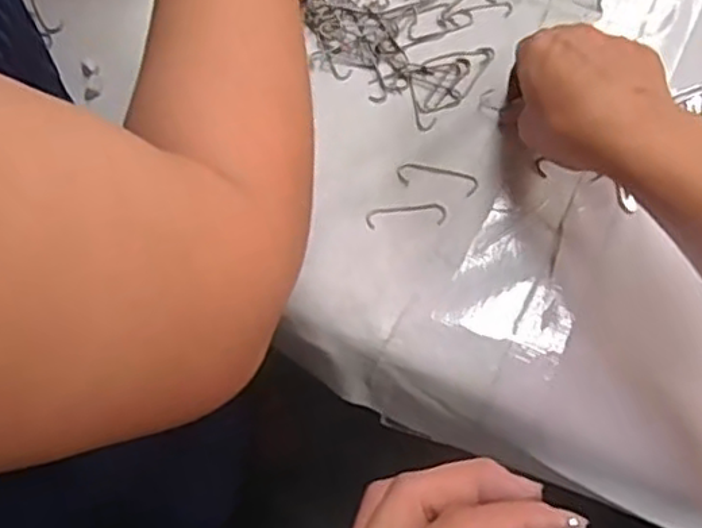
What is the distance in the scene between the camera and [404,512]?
0.871ft

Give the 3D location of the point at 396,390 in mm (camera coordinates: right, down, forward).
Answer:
(24, 67, 420)

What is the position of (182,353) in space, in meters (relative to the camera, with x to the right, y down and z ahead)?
(-0.049, 0.026, 0.236)

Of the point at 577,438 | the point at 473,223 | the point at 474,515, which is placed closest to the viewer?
the point at 474,515

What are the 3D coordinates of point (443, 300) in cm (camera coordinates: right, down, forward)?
(4.9, 1.9, 41.3)

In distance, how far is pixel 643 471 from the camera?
14.93 inches

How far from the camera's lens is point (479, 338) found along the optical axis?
403 mm

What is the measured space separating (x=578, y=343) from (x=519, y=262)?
0.171ft

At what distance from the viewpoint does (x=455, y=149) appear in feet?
1.444

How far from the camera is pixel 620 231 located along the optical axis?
16.38 inches

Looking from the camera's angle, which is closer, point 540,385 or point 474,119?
point 540,385

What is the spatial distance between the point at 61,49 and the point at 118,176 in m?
0.308

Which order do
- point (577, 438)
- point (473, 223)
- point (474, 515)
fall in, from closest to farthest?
point (474, 515)
point (577, 438)
point (473, 223)

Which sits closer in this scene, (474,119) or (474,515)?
(474,515)

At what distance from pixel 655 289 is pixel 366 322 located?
15.1cm

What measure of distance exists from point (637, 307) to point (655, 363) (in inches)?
1.17

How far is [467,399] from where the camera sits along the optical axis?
0.400 meters

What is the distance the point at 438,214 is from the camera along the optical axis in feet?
1.411

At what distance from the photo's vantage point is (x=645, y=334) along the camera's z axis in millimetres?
396

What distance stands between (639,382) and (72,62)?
1.199ft

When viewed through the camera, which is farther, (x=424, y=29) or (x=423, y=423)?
(x=424, y=29)

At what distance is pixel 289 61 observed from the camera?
314 mm

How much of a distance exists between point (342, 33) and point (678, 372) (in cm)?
26.9
